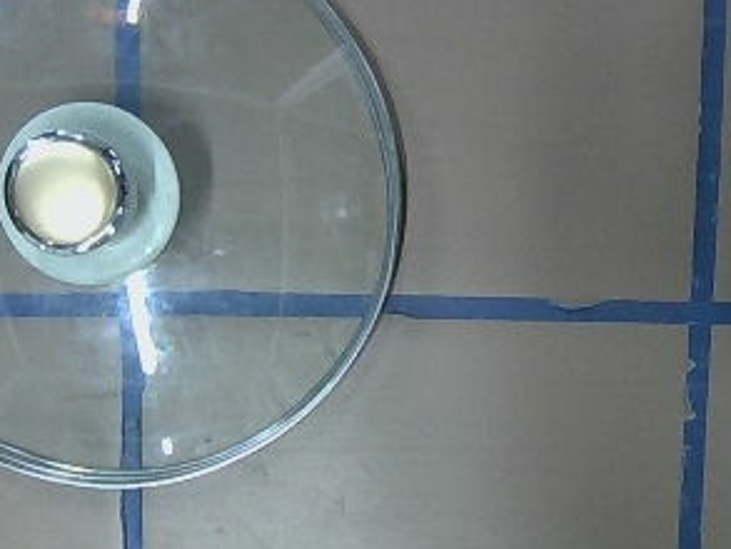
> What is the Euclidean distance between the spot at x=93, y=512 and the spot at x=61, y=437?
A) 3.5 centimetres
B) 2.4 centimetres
A
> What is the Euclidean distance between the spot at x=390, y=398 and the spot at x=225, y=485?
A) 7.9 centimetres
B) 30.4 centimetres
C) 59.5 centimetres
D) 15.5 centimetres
A
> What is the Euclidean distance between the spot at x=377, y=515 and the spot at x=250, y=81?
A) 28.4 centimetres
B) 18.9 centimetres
B
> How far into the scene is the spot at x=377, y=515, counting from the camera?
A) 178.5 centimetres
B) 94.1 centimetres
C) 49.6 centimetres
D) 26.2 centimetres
C
